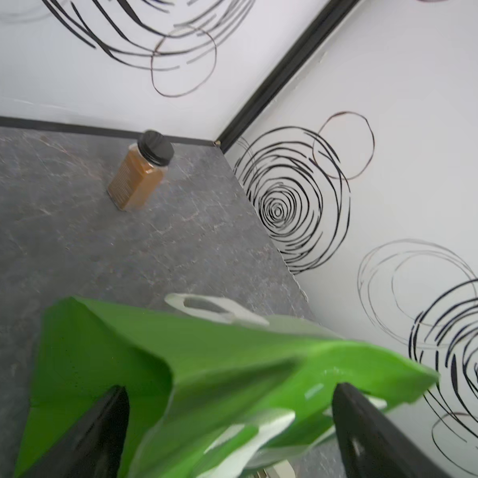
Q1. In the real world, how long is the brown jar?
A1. 111 millimeters end to end.

